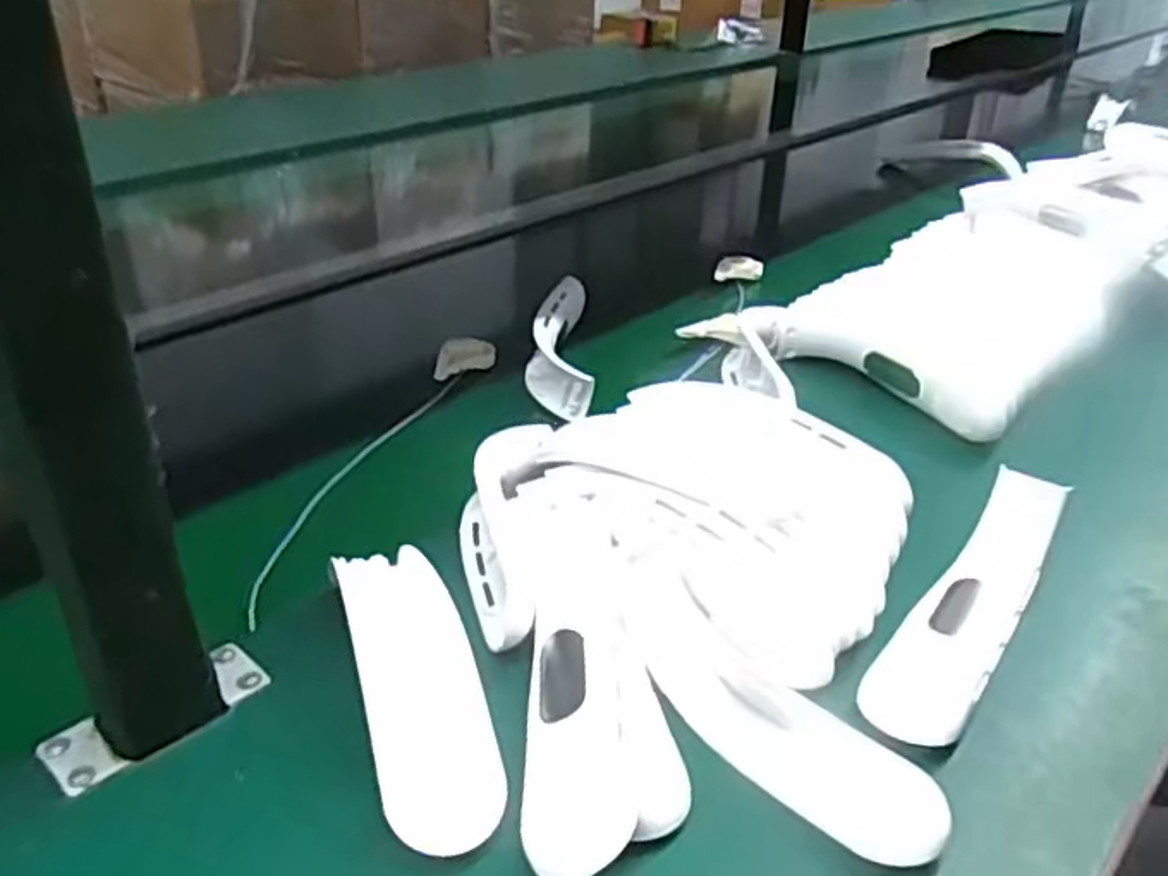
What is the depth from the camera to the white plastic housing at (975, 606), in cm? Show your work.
Edges: (1034, 477), (894, 739)
Physical span parallel to the image plane ≈ 16.0 cm
Apparent span = √((1034 - 894)² + (739 - 477)²) = 297 px
Focal length ≈ 960 px
Depth = focal length · physical span / apparent span = 960 · 16.0 / 297 = 51.7 cm
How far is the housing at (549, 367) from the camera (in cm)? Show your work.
Edges: (564, 277), (578, 418)
Physical span parallel to the image plane ≈ 11.8 cm
Apparent span = √((578 - 564)² + (418 - 277)²) = 142 px
Depth = focal length · physical span / apparent span = 960 · 11.8 / 142 = 79.8 cm
